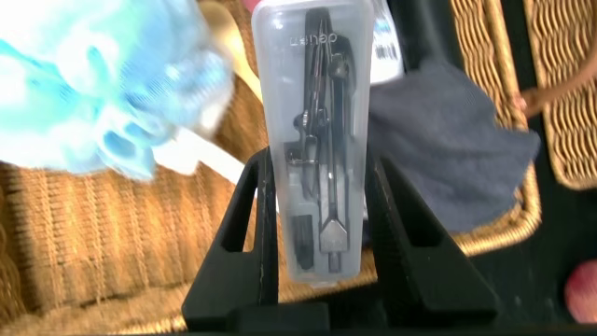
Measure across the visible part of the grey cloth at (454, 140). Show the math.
True size ≈ 12.4 cm
Edge pixels: (399, 80), (512, 204)
Size in the image = √((512 - 399)² + (204 - 80)²) = 168 px
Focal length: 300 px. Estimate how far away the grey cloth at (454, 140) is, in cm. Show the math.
Depth = focal length · true size / size in the image = 300 · 12.4 / 168 = 22.1 cm
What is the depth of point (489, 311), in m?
0.06
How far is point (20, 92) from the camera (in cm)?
11.7
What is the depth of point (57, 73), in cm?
12.3
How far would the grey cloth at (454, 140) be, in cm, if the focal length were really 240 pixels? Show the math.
Depth = focal length · true size / size in the image = 240 · 12.4 / 168 = 17.7 cm
